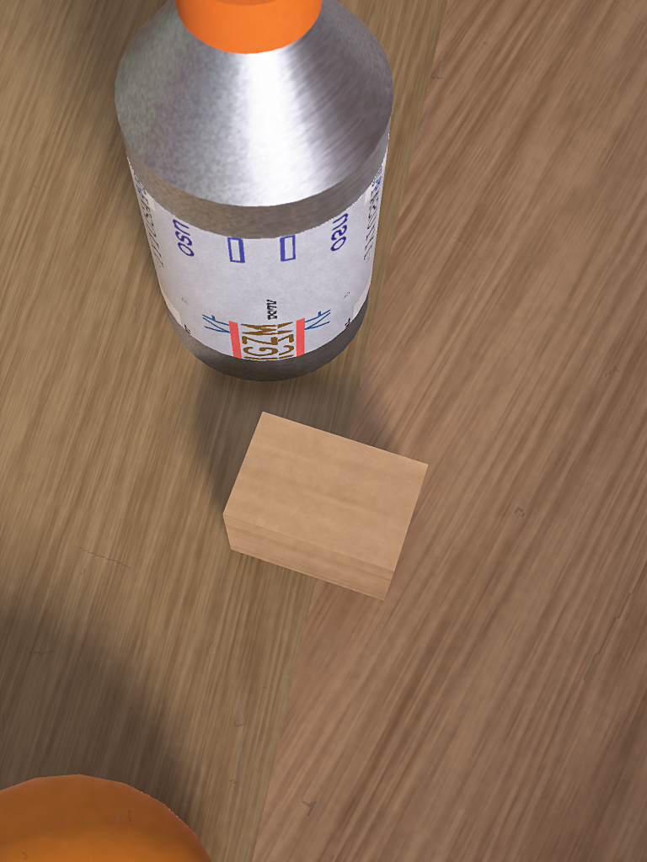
<question>Pick the nearer of point x=211, y=208 and point x=467, y=738. Answer in JSON.</question>
<answer>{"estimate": "point x=211, y=208"}</answer>
<question>Compute the depth of the block seen at x=323, y=505 in camera coordinates. Measure in cm. Answer in JSON.</question>
<answer>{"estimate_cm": 26.6}</answer>
<question>How far is point x=470, y=115 from where the picture was taken in cm? Answer in JSON.</question>
<answer>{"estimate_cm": 35.3}</answer>
